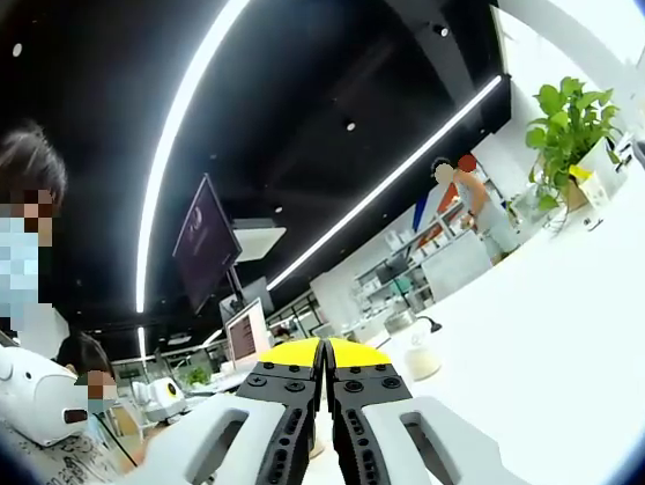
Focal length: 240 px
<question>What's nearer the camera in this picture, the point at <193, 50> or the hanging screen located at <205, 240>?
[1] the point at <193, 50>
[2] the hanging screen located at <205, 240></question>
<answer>[2] the hanging screen located at <205, 240></answer>
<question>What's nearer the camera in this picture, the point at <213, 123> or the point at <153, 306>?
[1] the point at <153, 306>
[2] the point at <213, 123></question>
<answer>[2] the point at <213, 123></answer>
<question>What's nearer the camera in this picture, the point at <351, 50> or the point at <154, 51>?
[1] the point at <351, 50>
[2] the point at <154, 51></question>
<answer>[2] the point at <154, 51></answer>
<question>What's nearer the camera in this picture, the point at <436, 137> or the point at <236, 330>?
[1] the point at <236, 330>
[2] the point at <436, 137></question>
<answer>[1] the point at <236, 330></answer>
